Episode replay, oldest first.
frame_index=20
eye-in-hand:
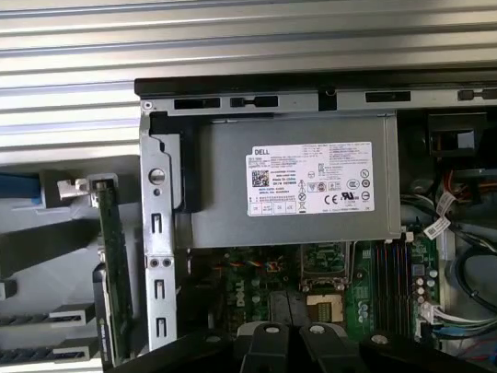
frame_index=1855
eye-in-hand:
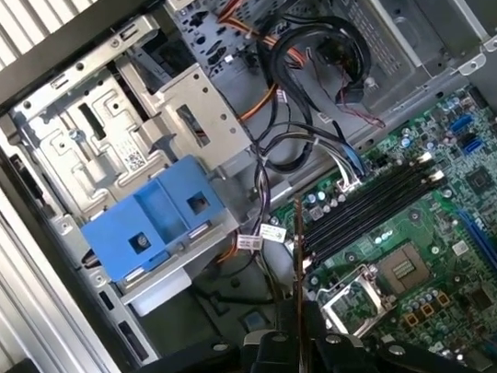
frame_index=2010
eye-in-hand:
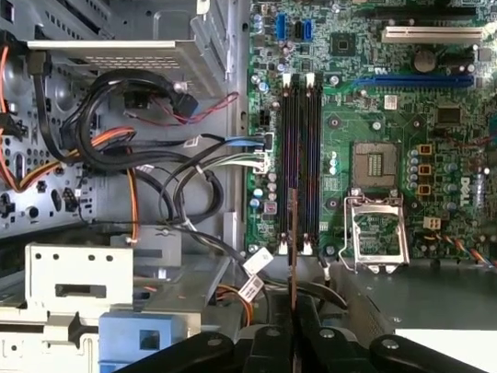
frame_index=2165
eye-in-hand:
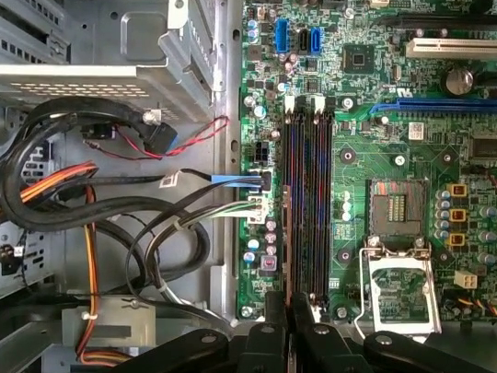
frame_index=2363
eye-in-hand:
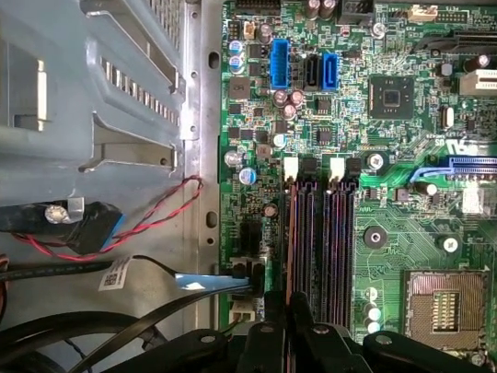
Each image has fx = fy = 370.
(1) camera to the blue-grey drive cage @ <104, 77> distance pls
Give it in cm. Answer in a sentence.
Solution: The z-distance from the camera to the blue-grey drive cage @ <104, 77> is 9.0 cm.
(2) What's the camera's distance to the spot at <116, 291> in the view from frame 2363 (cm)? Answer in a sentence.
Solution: The distance from the camera to the spot at <116, 291> in the view from frame 2363 comes out to 19.7 cm.
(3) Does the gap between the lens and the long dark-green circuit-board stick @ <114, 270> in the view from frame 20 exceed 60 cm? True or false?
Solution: false
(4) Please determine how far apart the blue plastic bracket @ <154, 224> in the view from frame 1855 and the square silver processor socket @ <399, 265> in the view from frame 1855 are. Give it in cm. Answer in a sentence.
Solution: The distance of the blue plastic bracket @ <154, 224> in the view from frame 1855 from the square silver processor socket @ <399, 265> in the view from frame 1855 is about 25.0 cm.
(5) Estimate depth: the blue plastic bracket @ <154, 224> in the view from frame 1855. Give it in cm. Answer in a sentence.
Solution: In camera coordinates, the blue plastic bracket @ <154, 224> in the view from frame 1855 has a depth of 21.7 cm.
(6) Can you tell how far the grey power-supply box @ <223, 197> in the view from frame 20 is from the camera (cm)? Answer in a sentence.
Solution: The estimated depth of the grey power-supply box @ <223, 197> in the view from frame 20 from the camera is 22.3 cm.
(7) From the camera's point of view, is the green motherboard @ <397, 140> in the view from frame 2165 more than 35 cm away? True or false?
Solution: false
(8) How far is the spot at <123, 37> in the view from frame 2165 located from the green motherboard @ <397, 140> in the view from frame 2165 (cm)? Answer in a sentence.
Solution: The segment joining the spot at <123, 37> in the view from frame 2165 and the green motherboard @ <397, 140> in the view from frame 2165 has a length of 22.3 cm.
